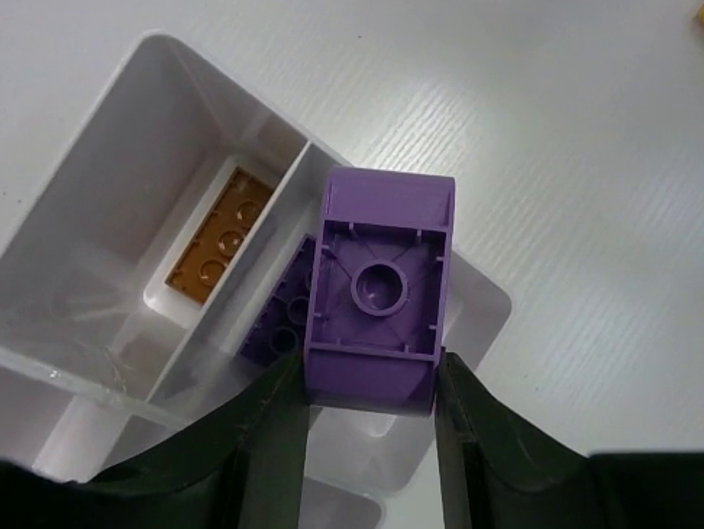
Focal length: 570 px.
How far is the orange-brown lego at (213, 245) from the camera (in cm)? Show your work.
True size ≈ 6.4 cm
Endpoints: (184, 293), (255, 179)
Size in pixels = √((255 - 184)² + (293 - 179)²) = 134 px
Distance = focal length · true size / size in pixels = 570 · 6.4 / 134 = 27.2 cm
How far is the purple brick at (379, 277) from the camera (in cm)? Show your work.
True size ≈ 5.7 cm
Endpoints: (366, 407), (390, 172)
Size in pixels = √((390 - 366)² + (407 - 172)²) = 236 px
Distance = focal length · true size / size in pixels = 570 · 5.7 / 236 = 13.8 cm
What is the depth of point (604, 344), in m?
0.307
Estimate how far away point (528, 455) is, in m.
0.078
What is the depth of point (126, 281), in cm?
25.2
